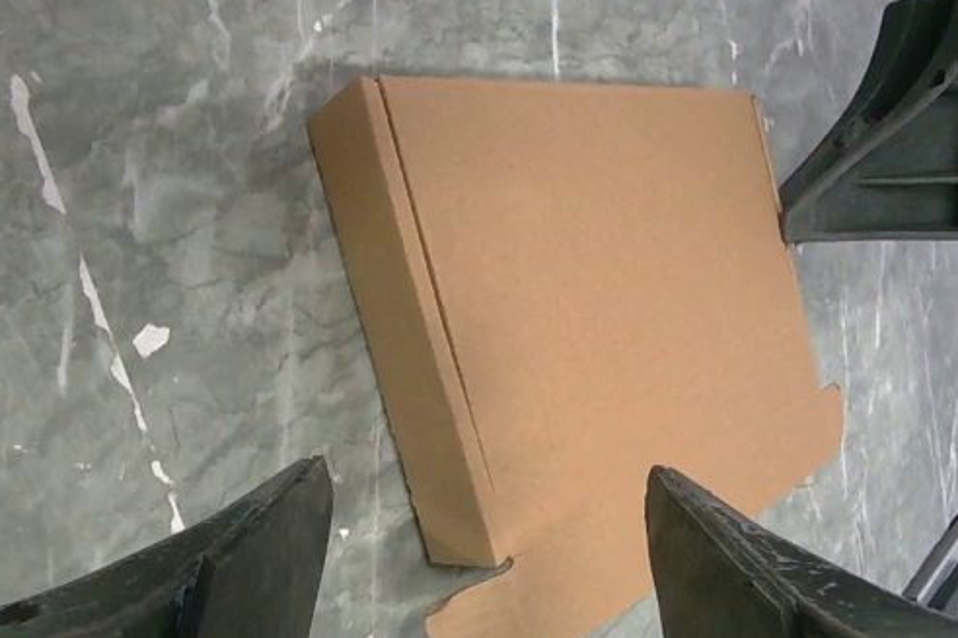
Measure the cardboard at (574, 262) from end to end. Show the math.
True size ≈ 15.9 cm
Edges: (531, 81), (652, 589)
Apparent size = √((652 - 531)² + (589 - 81)²) = 522 px
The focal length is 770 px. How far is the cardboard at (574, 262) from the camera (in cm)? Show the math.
Distance from the camera = focal length × true size / apparent size = 770 × 15.9 / 522 = 23.5 cm
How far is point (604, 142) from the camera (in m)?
0.249
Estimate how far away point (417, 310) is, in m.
0.196
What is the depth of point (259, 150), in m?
0.204
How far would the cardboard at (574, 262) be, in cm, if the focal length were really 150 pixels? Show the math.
Distance from the camera = focal length × true size / apparent size = 150 × 15.9 / 522 = 4.6 cm
